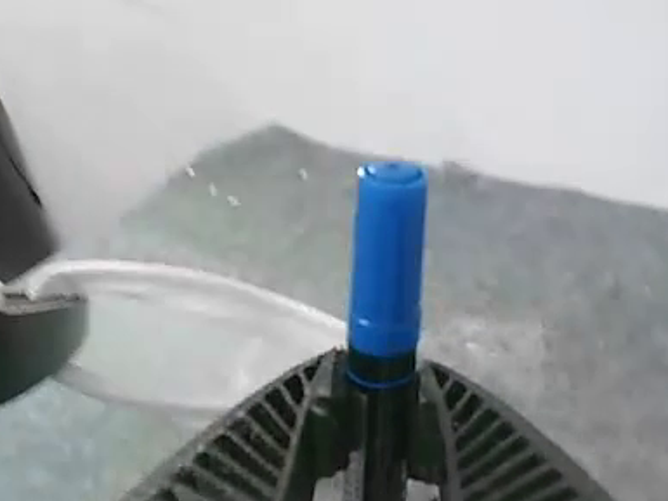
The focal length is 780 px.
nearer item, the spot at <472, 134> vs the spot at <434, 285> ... The spot at <434, 285>.
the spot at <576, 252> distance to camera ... 539 mm.
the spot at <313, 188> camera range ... 717 mm.
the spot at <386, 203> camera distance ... 112 mm.
